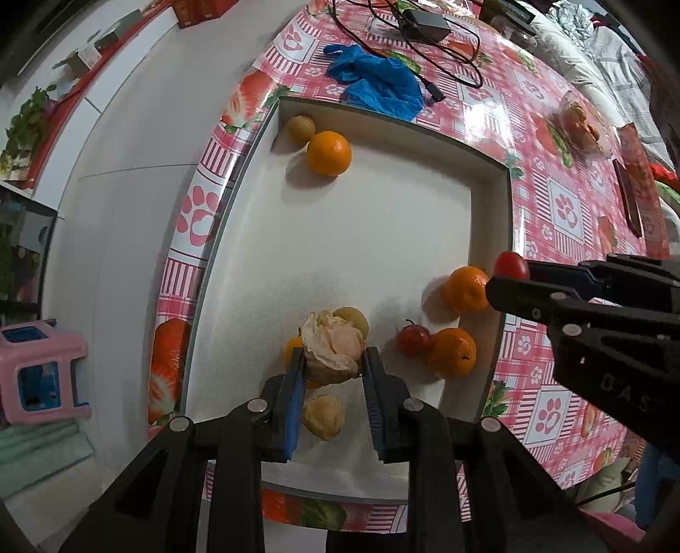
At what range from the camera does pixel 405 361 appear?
0.604ft

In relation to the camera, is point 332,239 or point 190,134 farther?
point 190,134

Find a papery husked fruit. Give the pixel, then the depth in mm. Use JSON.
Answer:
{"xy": [332, 345], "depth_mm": 104}

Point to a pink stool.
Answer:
(38, 374)

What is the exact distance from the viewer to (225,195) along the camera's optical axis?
185 mm

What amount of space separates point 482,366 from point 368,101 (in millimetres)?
242

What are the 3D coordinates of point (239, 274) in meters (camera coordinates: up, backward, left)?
(0.012, -0.185, 0.070)

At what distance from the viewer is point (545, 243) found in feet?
0.671

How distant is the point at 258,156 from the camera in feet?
0.574

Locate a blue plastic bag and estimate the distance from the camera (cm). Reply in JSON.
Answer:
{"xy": [378, 81], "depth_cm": 20.0}

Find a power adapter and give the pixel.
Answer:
(425, 23)

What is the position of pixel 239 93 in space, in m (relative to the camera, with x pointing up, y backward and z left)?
(0.173, -0.171, 0.083)

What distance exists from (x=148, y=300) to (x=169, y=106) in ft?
1.362

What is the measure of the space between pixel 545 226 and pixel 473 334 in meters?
0.158

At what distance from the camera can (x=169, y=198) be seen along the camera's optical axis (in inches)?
13.65

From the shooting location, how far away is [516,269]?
113mm

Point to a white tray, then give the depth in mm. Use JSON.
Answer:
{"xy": [382, 221], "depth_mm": 194}

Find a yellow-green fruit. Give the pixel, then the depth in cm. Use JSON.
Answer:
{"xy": [299, 127], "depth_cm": 17.4}

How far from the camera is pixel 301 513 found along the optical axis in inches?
6.60

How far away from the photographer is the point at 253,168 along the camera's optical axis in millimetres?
174

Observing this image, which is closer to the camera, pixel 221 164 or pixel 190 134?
pixel 221 164

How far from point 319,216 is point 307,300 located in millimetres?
64

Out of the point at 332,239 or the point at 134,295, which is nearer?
the point at 332,239
